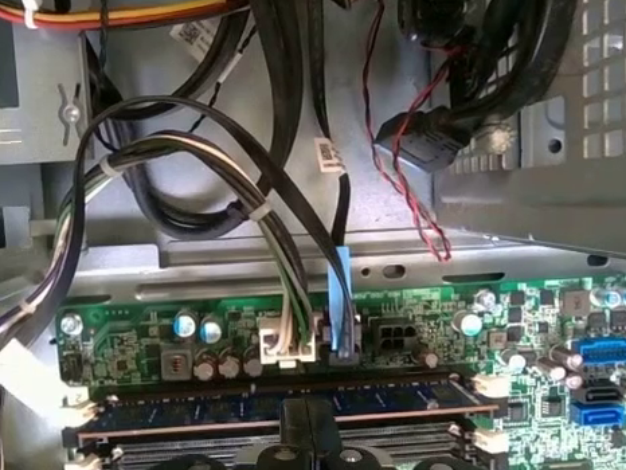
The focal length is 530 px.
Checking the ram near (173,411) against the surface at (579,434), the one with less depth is the ram near (173,411).
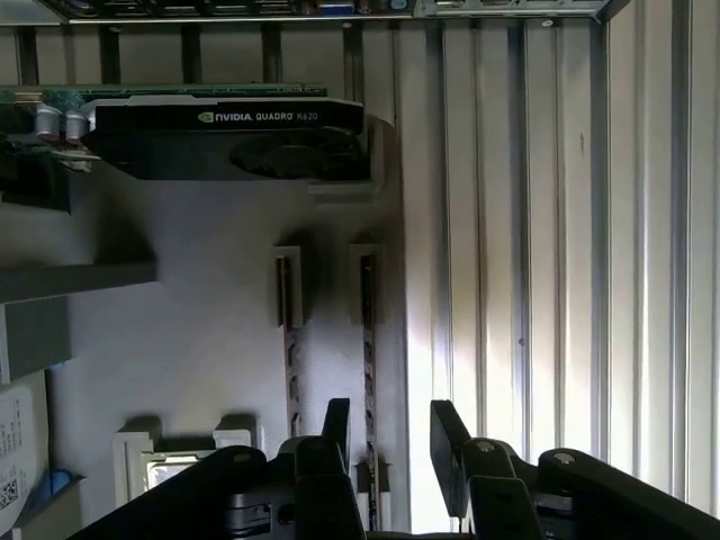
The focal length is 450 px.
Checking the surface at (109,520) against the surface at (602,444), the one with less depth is the surface at (109,520).
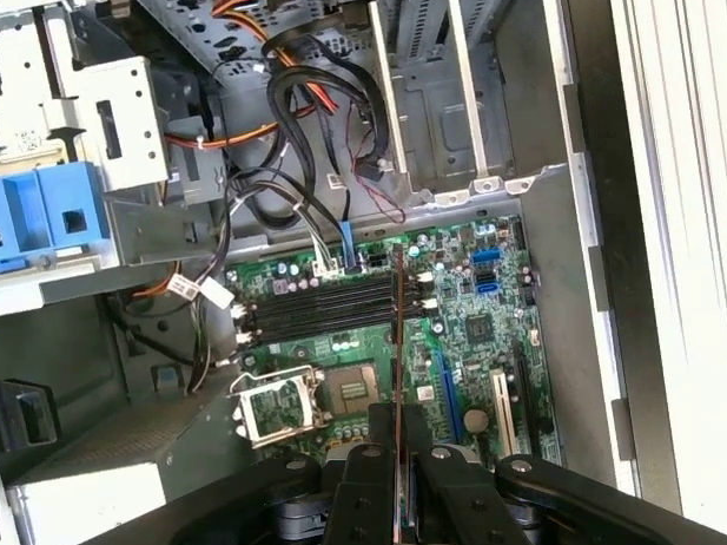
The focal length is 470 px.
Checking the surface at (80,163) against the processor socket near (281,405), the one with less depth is the surface at (80,163).
